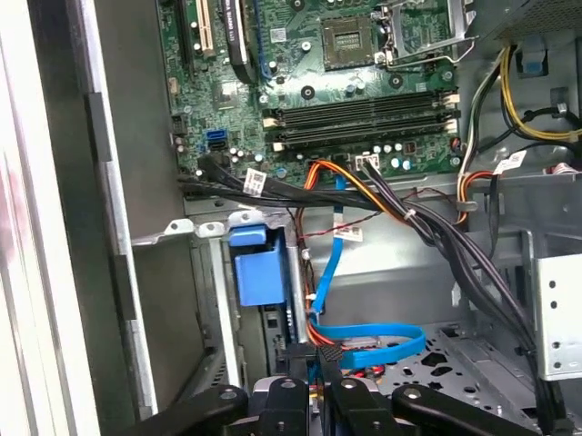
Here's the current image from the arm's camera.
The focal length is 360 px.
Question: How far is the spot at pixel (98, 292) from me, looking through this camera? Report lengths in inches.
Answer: The depth is 6.6 in.

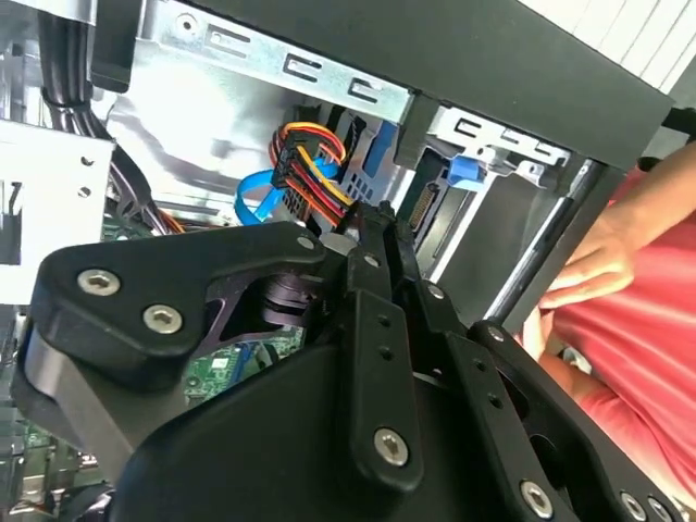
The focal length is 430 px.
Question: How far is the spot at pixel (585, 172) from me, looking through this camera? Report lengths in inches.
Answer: The depth is 8.1 in.

